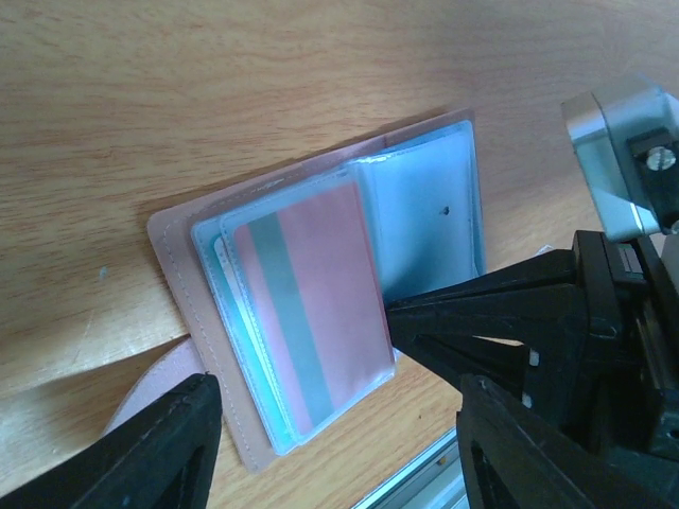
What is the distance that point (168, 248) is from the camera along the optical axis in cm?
12.7

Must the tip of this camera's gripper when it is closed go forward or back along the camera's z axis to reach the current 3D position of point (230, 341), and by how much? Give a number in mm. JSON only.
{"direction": "forward", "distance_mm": 47}

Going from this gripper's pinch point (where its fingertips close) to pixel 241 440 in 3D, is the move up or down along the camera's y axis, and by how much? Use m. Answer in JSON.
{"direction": "down", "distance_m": 0.036}

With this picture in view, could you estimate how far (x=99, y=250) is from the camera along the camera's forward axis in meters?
0.115

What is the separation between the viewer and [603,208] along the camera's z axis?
11.4cm

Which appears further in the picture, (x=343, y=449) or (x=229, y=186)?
(x=343, y=449)

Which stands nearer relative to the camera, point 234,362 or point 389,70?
point 234,362

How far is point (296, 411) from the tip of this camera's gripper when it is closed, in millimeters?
71

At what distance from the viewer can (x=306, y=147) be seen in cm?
15.3

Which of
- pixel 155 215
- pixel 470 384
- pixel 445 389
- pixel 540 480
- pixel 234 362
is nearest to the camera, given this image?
pixel 540 480

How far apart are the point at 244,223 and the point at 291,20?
0.236 ft

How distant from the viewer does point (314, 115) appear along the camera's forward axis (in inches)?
6.04

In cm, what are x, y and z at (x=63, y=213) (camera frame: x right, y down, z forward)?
(-7.2, -1.0, 10.8)

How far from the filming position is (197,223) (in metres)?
0.130

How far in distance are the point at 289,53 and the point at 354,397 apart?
0.137 m

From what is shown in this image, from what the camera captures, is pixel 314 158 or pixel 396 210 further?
pixel 396 210

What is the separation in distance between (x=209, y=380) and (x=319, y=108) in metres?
0.104

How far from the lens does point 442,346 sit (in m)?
0.176

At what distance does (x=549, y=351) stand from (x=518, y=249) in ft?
0.474

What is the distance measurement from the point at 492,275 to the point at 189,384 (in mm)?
128

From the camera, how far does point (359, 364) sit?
0.175 metres

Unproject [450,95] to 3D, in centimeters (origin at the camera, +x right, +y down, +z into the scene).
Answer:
(5.5, -7.5, 20.1)

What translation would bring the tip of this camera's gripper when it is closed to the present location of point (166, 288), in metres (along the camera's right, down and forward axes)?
(-0.053, -0.022, 0.033)

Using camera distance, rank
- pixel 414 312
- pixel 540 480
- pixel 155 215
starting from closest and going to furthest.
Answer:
1. pixel 540 480
2. pixel 155 215
3. pixel 414 312

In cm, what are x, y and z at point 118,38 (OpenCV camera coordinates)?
(-5.9, -5.7, 11.1)

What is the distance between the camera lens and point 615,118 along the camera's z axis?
102 mm

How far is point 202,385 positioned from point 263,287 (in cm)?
5.4
